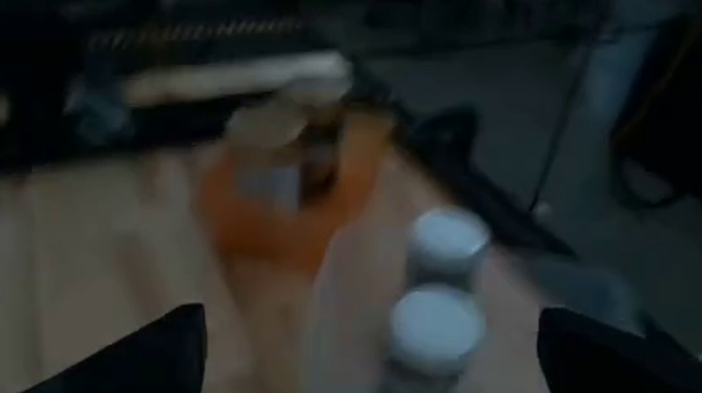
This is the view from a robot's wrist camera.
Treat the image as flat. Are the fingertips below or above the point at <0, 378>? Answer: The fingertips appear above the point at <0, 378> in the image.
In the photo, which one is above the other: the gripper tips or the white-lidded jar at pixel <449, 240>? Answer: In the photo, the white-lidded jar at pixel <449, 240> is above the gripper tips.
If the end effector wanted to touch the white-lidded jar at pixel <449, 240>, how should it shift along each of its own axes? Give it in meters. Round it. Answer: It's 0.06 m right, 0.06 m down and 0.21 m forward.
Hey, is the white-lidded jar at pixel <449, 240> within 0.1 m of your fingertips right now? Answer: No
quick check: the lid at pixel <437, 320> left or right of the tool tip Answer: Looks like right.
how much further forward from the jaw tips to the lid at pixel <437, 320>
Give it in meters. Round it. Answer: 0.15 m in the pointing direction.
